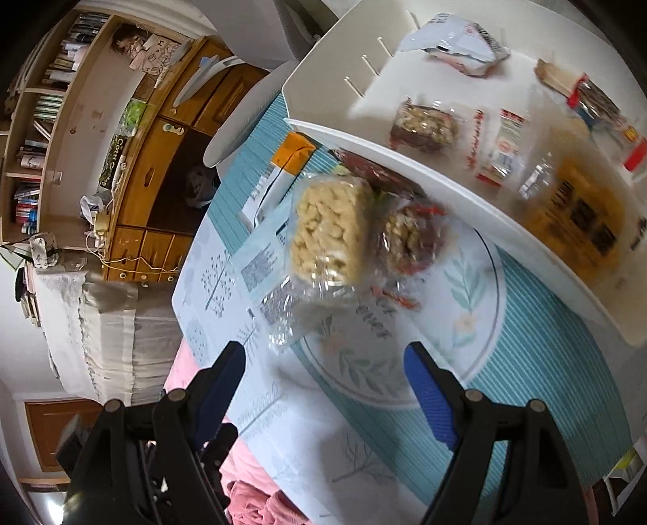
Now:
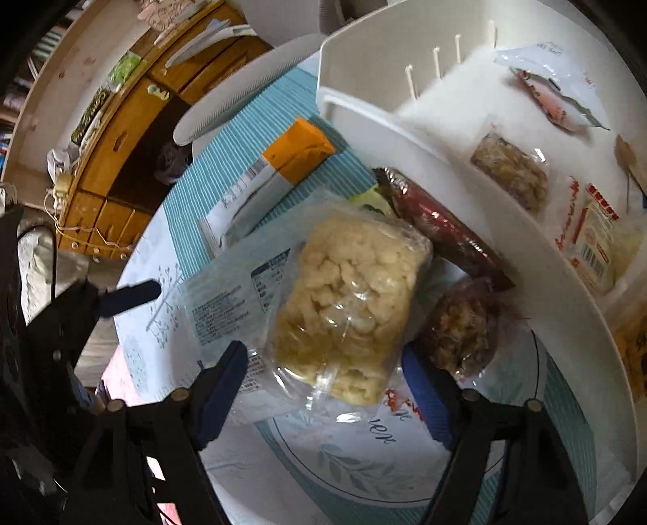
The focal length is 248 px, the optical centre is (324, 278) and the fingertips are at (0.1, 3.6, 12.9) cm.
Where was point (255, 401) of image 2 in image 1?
[290, 321]
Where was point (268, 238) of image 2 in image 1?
[283, 208]
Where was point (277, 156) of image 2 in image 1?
[280, 159]
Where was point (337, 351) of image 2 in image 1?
[325, 253]
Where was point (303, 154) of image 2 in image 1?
[296, 155]
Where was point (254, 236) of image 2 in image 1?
[275, 210]
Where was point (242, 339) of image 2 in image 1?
[276, 274]
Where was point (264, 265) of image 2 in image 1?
[283, 225]
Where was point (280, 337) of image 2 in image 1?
[293, 256]
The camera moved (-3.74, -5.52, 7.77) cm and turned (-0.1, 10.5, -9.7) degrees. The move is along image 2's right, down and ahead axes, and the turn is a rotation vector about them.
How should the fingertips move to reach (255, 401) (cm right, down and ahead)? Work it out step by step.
Match in image 1: (290, 321)
Lens distortion: too large to triangulate
Depth ≈ 15.7 cm
Right of the camera ≈ -5.0 cm
Down from the camera ≈ 8.9 cm
From the fingertips = (right, down, depth) - fingertips = (-5.0, 8.9, 15.7) - (0.1, 3.6, 12.9) = (-5.1, 5.3, 2.8) cm
Between the fingers? no
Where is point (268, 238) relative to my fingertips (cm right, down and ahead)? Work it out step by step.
Match in image 1: (283, 208)
Lens distortion: too large to triangulate
Depth ≈ 15.6 cm
Right of the camera = (x - centre x) * depth / focal length = (268 - 324) * 15.6 / 248 = -3.5 cm
Down from the camera = (y - centre y) * depth / focal length = (238 - 278) * 15.6 / 248 = -2.5 cm
From the fingertips = (right, down, depth) - fingertips = (-3.5, -2.5, 15.6) - (0.1, 3.6, 12.9) = (-3.6, -6.1, 2.7) cm
Between the fingers? no
